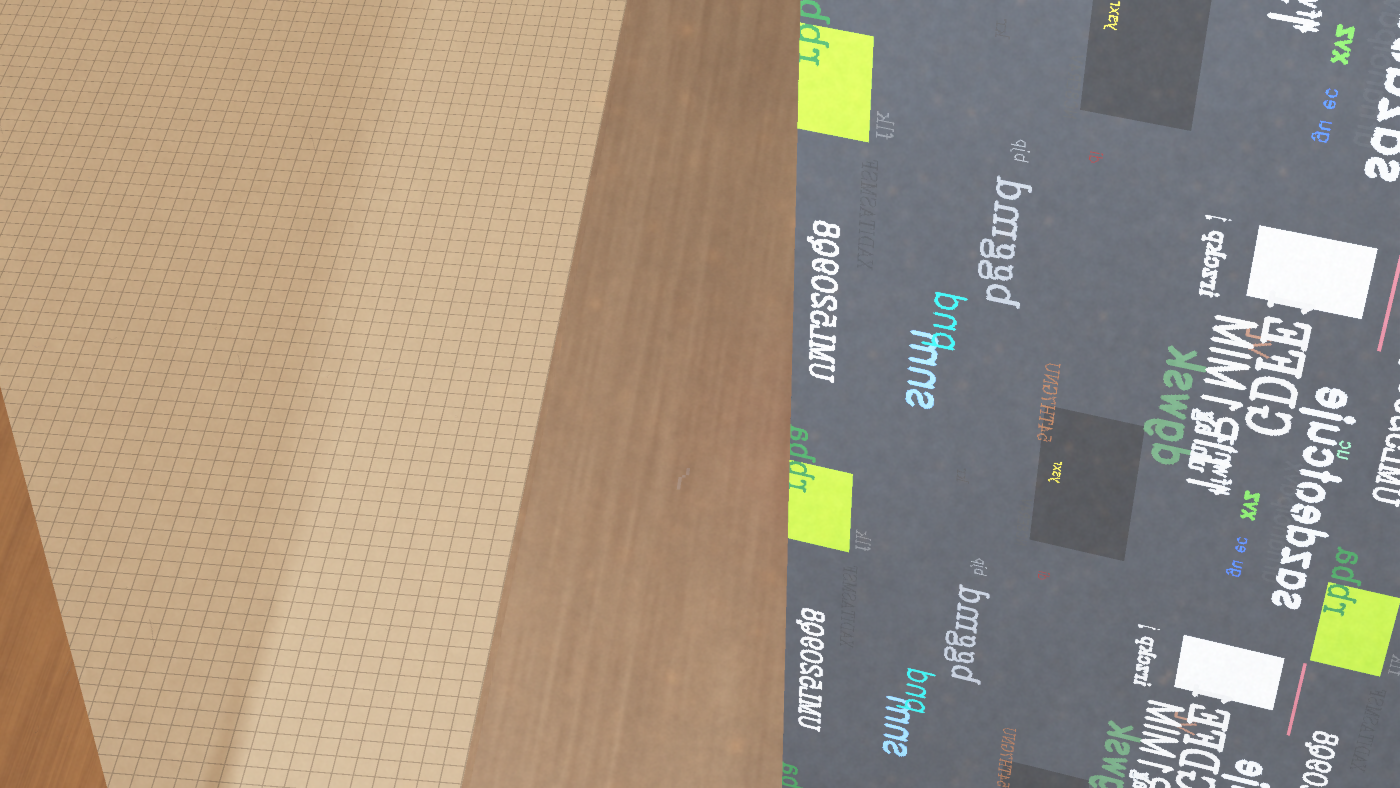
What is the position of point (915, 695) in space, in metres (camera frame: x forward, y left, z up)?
(0.439, -0.035, -0.049)

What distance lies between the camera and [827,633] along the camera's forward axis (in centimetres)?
43.5

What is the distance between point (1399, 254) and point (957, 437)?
0.248 feet

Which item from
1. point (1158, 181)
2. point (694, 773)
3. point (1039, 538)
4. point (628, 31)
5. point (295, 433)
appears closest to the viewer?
point (1158, 181)

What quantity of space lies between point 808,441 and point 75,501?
1214mm

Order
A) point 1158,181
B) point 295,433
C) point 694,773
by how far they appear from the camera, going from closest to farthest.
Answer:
1. point 1158,181
2. point 694,773
3. point 295,433

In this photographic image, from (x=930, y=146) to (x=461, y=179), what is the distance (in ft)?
4.659

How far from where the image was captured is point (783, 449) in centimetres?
60.1

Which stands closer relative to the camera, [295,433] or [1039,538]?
[1039,538]

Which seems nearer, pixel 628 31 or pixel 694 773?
pixel 694 773

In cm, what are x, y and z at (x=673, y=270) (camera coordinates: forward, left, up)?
(64.4, 0.6, 3.0)

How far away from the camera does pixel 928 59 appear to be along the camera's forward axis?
13.74 inches

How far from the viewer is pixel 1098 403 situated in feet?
1.251

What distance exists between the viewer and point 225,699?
1451 mm

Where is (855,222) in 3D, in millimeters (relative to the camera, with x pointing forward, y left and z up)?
(372, -22, 24)

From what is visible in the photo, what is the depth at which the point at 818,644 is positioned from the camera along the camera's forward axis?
437 mm

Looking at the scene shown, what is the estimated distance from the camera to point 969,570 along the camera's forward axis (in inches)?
16.29

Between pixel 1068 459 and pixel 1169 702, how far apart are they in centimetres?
5.3

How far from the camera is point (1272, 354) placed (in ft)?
1.197

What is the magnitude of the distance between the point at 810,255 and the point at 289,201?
140.1 cm

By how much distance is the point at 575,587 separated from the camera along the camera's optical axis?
0.572 metres

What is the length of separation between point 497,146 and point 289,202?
0.144m
